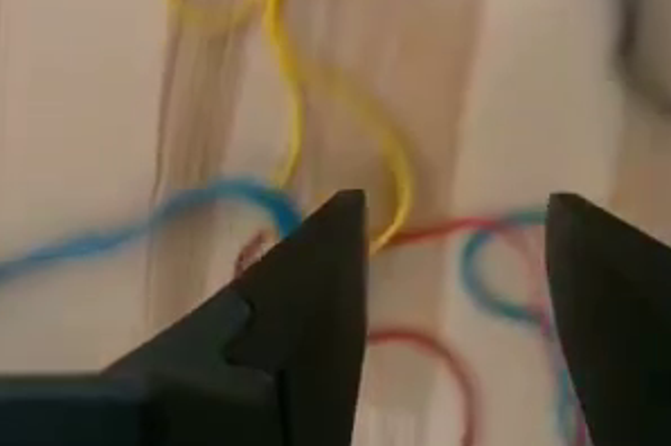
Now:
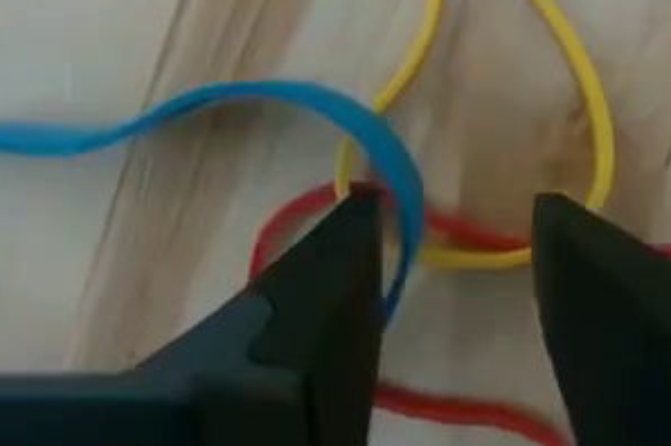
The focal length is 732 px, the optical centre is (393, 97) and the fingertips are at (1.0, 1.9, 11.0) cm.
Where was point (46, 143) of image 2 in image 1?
[101, 242]
